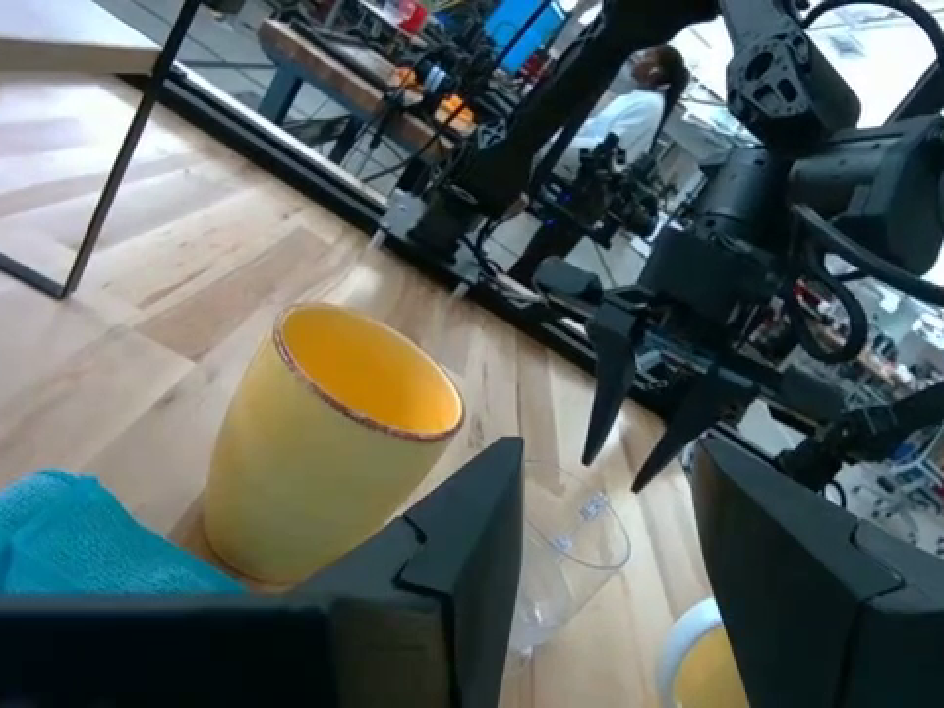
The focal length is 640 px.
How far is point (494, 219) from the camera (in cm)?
74.4
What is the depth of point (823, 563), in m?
0.07
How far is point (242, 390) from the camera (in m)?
0.25
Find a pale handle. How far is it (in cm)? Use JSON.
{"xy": [699, 622], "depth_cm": 29.5}
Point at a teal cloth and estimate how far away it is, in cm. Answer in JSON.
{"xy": [48, 539], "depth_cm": 21.8}
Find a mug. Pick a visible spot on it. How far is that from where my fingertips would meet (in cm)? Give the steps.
Where the fingertips would meet: pixel (620, 470), depth: about 11.0 cm
Mug: pixel (345, 415), depth: about 23.4 cm
Ahead = object depth - fingertip depth = 23.4 - 11.0 = 12.4 cm
Right of the fingertips: about -9.0 cm
Down from the fingertips: about 0.2 cm
Straight-line distance = sqrt(ahead^2 + right^2 + down^2) = sqrt(12.4^2 + (-9.0)^2 + 0.2^2) = 15.3 cm
